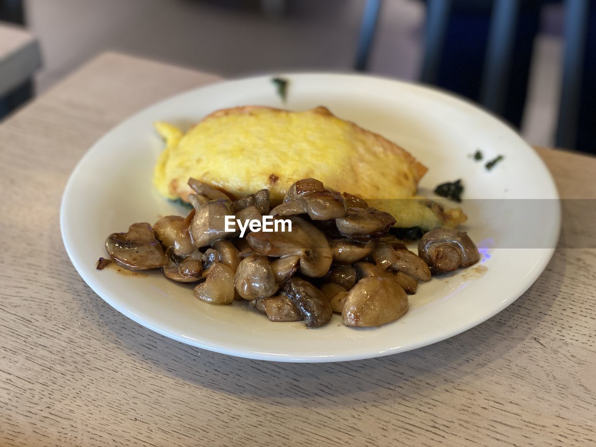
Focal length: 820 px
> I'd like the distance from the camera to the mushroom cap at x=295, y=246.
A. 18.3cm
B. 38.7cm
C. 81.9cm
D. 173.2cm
B
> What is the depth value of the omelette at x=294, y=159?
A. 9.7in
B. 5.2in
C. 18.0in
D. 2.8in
C
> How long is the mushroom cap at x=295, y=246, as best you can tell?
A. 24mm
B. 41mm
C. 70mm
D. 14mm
B
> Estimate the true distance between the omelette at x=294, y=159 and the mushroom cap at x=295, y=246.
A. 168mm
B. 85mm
B
